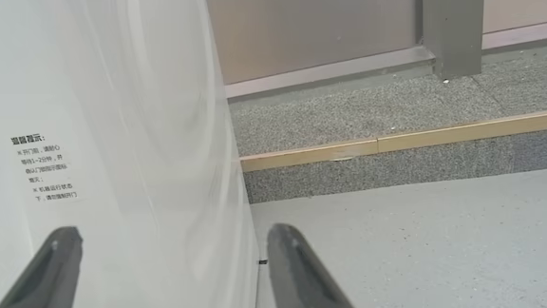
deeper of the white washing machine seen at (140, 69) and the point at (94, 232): white washing machine seen at (140, 69)
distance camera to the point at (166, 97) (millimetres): 424
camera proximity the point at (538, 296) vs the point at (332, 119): point at (538, 296)
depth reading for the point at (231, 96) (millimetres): 1266
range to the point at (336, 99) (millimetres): 1193
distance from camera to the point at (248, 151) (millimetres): 1035
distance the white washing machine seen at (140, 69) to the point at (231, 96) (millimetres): 909
